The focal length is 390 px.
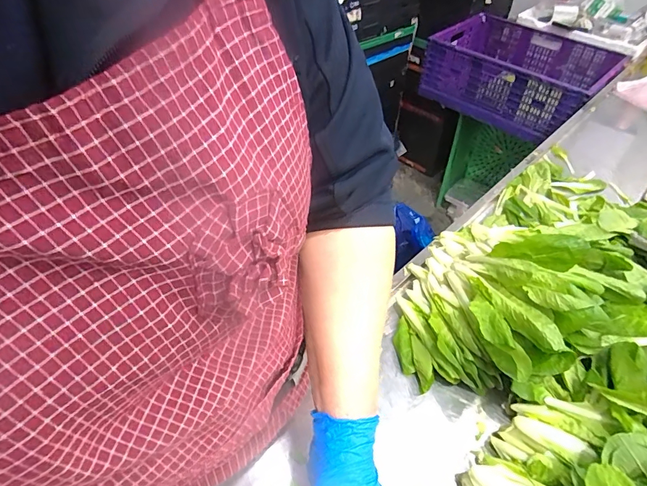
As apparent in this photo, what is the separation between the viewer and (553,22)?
1.46 m

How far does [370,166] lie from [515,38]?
5.359 feet

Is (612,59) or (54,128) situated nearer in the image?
(54,128)

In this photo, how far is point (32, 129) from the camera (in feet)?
0.45

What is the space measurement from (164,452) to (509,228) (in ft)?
1.75

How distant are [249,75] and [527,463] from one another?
491 millimetres

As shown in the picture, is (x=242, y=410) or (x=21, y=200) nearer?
(x=21, y=200)

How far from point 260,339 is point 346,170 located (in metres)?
0.14

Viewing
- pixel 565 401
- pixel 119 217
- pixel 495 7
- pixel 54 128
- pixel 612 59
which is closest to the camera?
pixel 54 128

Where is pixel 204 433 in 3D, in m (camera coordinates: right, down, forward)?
(-0.084, 0.136, 0.279)

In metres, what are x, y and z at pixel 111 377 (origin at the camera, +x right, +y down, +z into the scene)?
(-0.097, 0.062, 0.184)

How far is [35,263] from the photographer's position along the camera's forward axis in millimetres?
159

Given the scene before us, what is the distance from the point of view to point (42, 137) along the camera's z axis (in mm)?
138

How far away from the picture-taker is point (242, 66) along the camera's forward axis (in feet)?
0.62

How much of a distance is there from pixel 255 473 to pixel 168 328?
0.37m

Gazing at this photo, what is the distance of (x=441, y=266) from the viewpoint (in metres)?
0.63

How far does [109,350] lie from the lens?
0.18 m

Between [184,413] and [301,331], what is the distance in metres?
0.13

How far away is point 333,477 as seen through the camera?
0.993ft

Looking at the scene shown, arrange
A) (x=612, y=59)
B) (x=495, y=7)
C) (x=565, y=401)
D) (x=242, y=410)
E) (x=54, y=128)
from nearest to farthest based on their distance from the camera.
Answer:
(x=54, y=128) → (x=242, y=410) → (x=565, y=401) → (x=612, y=59) → (x=495, y=7)

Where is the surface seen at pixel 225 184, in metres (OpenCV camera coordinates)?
(-0.045, -0.027, 0.185)

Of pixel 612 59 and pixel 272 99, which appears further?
pixel 612 59

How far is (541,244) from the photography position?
51.4cm
